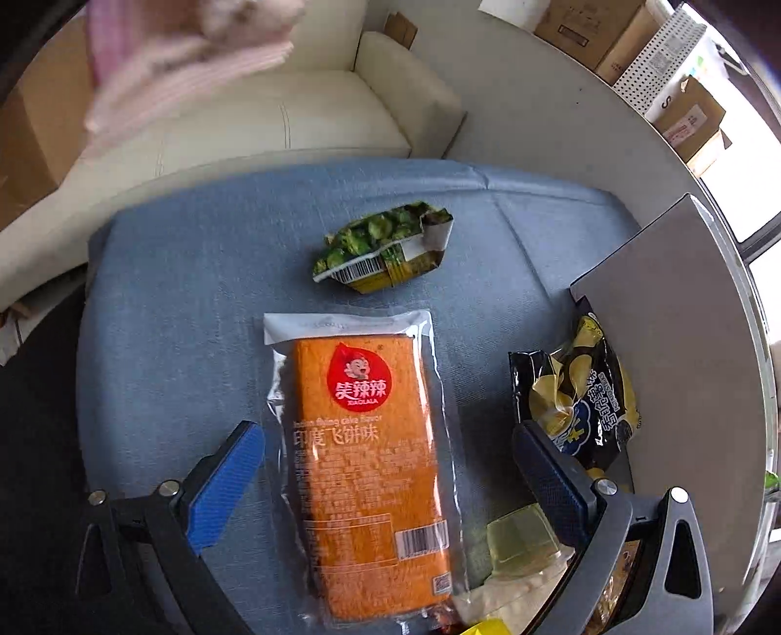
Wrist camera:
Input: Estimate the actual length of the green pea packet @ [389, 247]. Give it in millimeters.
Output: 63 mm
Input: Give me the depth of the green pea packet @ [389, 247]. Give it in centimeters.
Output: 12.4 cm
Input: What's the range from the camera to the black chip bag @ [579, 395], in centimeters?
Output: 12.8 cm
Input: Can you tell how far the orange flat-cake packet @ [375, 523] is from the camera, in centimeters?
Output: 9.6 cm
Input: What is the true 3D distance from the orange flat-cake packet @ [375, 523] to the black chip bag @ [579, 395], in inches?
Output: 4.5 in
